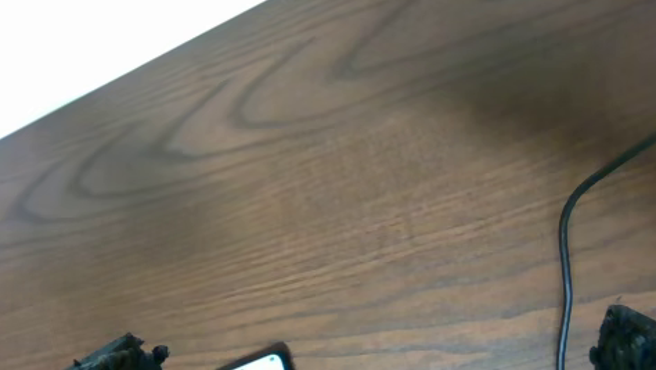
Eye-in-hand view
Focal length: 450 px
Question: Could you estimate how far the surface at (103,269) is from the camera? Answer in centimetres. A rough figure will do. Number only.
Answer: 44

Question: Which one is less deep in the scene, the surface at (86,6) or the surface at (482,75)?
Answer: surface at (482,75)

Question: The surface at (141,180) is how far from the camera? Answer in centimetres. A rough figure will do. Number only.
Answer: 45

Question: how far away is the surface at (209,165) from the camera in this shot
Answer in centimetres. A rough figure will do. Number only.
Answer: 42

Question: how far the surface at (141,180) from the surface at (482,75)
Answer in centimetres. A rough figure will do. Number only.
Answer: 33

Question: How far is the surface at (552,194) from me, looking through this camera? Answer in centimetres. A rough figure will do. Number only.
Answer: 30

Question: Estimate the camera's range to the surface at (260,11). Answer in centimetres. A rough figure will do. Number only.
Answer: 44

